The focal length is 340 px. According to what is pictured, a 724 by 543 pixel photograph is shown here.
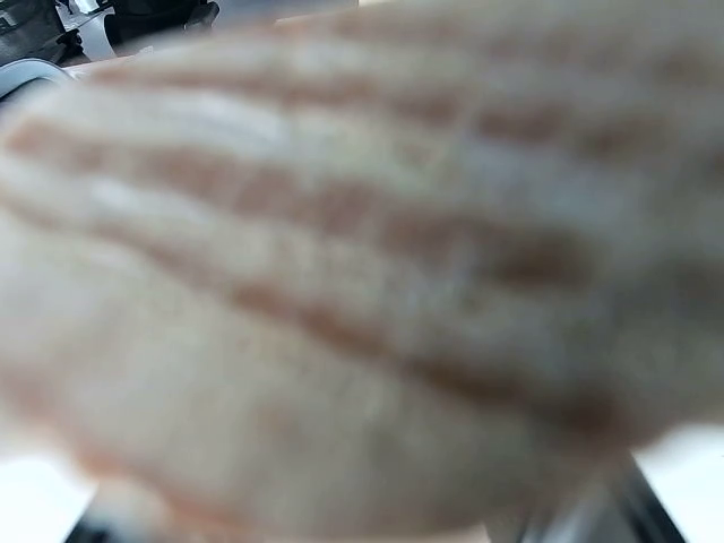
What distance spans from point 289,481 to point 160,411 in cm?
4.2

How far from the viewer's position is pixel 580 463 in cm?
6.7

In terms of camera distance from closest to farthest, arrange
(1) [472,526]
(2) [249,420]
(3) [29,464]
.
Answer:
(1) [472,526]
(2) [249,420]
(3) [29,464]

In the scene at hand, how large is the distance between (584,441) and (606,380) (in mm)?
19

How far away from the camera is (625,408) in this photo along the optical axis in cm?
7.9

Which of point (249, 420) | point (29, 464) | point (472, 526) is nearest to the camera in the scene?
point (472, 526)

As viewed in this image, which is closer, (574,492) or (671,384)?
(574,492)

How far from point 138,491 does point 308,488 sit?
36mm

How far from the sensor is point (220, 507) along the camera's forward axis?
0.065m

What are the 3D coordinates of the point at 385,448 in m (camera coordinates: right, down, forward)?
(0.003, 0.031, 0.071)

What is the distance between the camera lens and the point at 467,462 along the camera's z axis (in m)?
0.068

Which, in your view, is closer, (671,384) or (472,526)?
(472,526)

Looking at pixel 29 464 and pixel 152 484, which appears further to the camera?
pixel 29 464

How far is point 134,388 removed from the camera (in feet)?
0.304

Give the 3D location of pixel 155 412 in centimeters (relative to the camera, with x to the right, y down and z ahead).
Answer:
(-5.4, 2.9, 8.6)

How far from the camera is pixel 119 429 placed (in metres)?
0.086

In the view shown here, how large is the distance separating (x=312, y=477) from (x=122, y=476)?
0.144ft

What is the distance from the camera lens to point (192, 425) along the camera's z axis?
0.081 meters

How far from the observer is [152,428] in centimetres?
8.4

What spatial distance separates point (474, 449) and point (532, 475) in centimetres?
1.1

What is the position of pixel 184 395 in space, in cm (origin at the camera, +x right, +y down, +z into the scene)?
(-4.7, 2.5, 8.8)

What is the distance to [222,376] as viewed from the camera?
8.9cm
